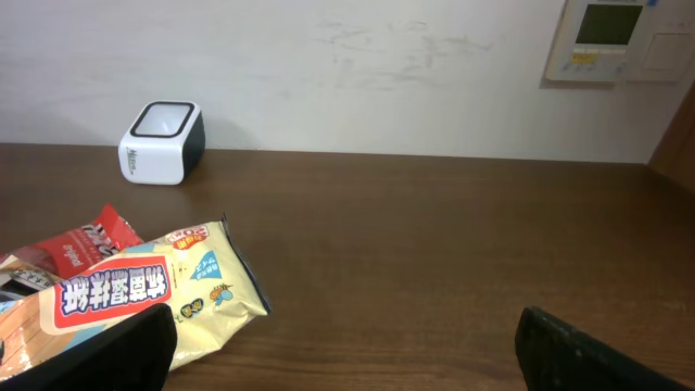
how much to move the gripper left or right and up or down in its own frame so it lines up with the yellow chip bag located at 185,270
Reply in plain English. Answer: The sideways and vertical offset from the gripper's axis to the yellow chip bag located at 185,270 is 13.3 centimetres to the left and 10.7 centimetres down.
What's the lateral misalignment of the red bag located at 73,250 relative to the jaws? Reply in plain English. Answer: With respect to the gripper tips, the lateral displacement of the red bag located at 73,250 is 24.8 centimetres to the left.
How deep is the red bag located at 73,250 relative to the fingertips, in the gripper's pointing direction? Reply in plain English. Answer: The fingertips would draw even with the red bag located at 73,250 after a forward move of 19.4 centimetres.
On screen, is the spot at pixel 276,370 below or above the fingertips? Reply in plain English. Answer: In the image, the spot at pixel 276,370 is below the fingertips.
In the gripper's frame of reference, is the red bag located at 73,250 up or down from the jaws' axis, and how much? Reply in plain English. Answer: The TCP, moving up or down in the end effector's frame to center on the red bag located at 73,250, needs to go 10.8 centimetres down.
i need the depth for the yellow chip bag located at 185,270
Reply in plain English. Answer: The distance from the camera to the yellow chip bag located at 185,270 comes out to 29.0 centimetres.
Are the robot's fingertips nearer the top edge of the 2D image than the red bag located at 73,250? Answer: No.
